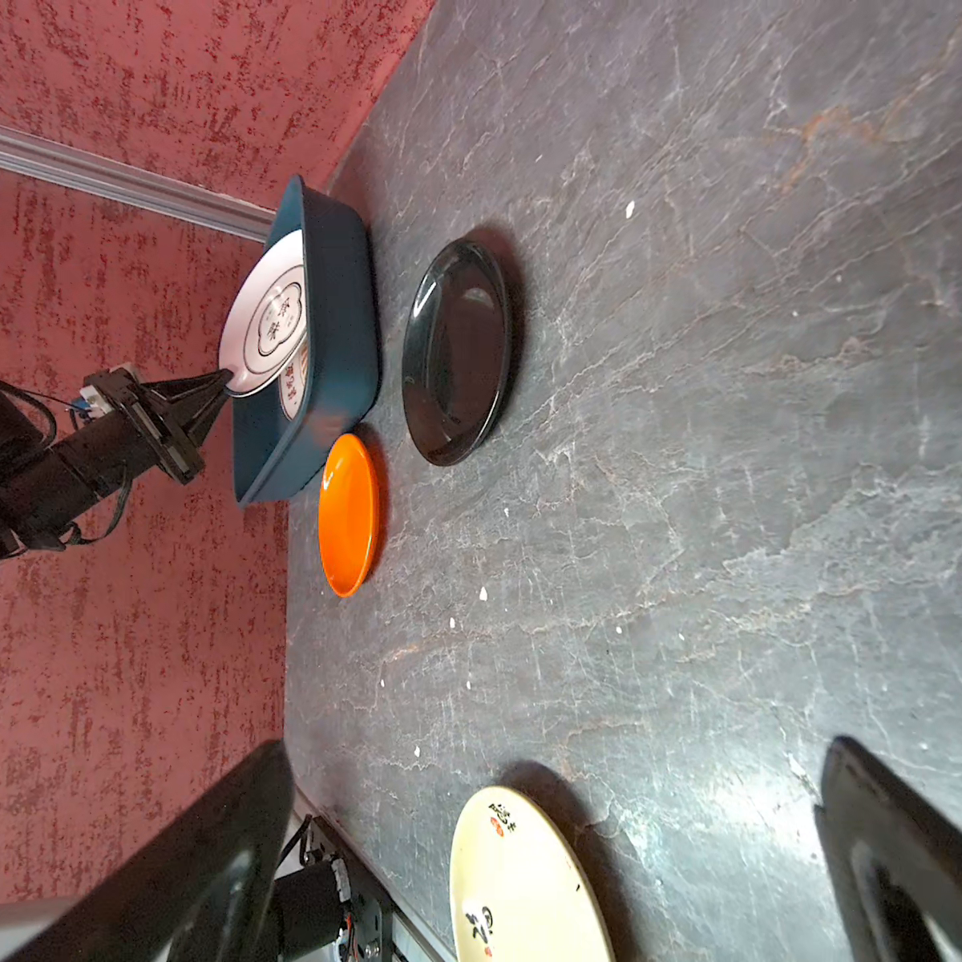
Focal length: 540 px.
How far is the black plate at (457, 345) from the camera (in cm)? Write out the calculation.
Physical size ~ 14.6 cm
Edges: (457, 240), (457, 461)
Apparent size = 461 - 240 = 221 px
Depth = focal length * physical size / apparent size = 540 * 14.6 / 221 = 35.7 cm
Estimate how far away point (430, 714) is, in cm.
41.7
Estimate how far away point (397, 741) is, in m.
0.46
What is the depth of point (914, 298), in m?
0.18
